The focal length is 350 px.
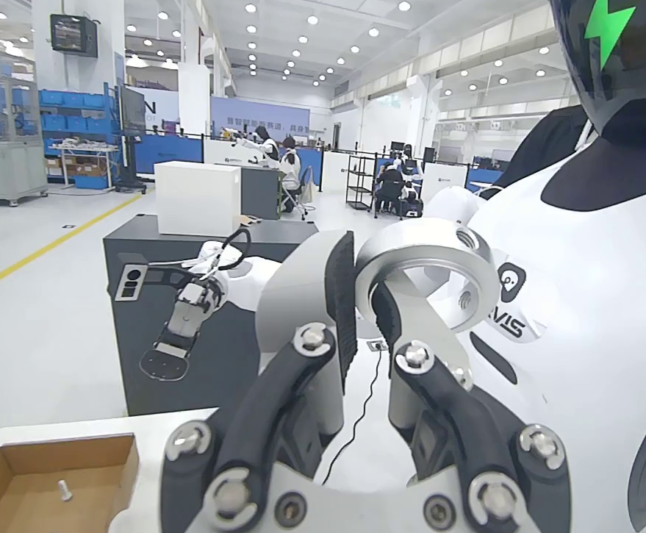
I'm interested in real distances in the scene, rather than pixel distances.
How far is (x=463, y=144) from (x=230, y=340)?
280.87 inches

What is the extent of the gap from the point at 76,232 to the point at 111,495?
4.355m

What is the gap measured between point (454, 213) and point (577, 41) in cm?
24.9

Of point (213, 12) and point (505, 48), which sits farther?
point (213, 12)

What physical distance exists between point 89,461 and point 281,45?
814.7 centimetres

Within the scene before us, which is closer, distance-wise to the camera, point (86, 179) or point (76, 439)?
point (76, 439)

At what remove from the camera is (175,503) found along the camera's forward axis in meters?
0.066

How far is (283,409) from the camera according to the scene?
0.255ft

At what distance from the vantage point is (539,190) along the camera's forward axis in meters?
0.303

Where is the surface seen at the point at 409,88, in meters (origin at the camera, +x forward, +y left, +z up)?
(7.149, -1.806, 3.739)

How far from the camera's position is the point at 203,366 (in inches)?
55.80

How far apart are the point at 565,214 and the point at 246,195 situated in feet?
11.657

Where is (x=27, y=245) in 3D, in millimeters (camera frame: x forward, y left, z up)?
(3682, 2929, 211)

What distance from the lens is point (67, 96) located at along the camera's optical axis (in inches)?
191.86

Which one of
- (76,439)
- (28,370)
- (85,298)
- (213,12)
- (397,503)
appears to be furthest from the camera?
(213,12)

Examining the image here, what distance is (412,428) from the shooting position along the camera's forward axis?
3.44 inches

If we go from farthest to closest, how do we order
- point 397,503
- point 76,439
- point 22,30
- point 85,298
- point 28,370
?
point 22,30 > point 85,298 > point 28,370 > point 76,439 > point 397,503

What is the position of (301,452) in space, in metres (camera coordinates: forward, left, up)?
(0.082, 0.005, -0.043)

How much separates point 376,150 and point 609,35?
7209 millimetres

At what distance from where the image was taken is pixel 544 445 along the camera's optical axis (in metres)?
0.068

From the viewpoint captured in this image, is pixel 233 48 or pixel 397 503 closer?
pixel 397 503

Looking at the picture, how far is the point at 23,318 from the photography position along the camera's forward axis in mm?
2440

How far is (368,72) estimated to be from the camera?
743.2 centimetres
